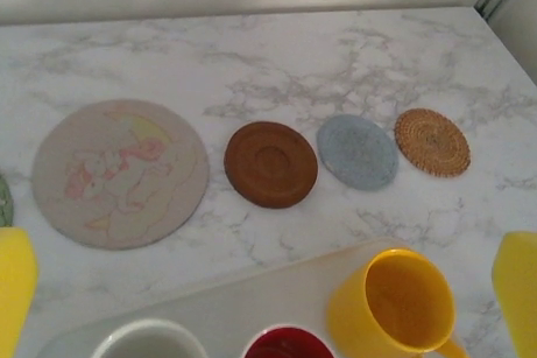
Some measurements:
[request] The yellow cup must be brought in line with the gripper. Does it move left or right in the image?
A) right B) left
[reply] B
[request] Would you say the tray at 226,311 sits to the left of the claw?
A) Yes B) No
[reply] A
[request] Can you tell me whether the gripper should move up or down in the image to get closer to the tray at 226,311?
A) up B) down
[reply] B
